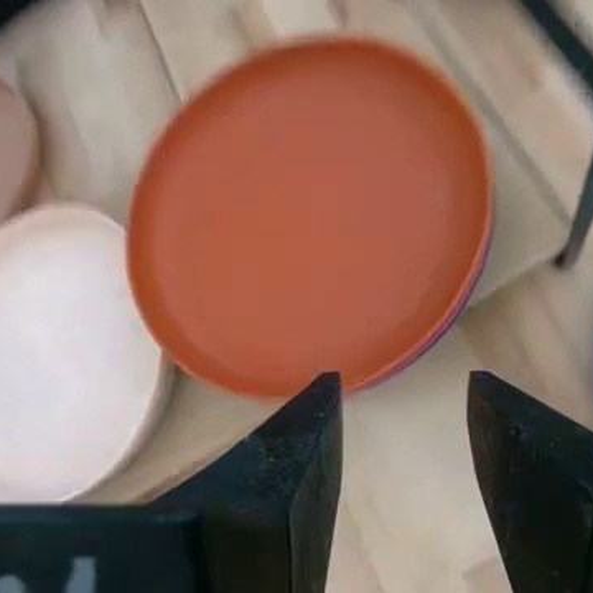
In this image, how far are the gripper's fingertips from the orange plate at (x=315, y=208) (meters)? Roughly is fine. about 0.20 metres
